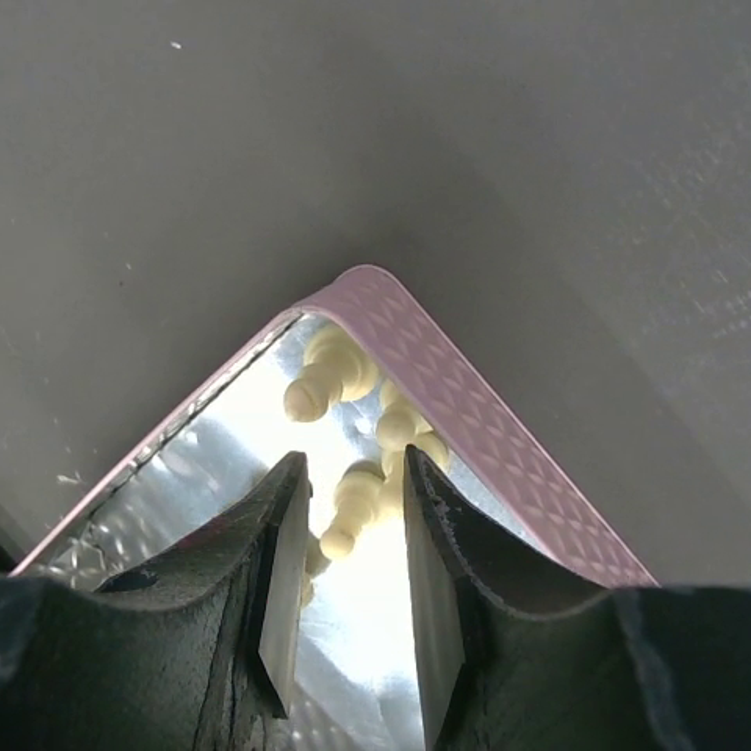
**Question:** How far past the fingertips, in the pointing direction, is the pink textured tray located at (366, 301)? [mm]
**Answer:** About 37 millimetres.

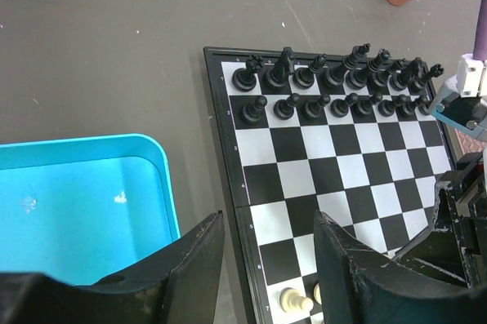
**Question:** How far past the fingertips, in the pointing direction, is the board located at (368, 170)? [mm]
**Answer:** About 152 millimetres.

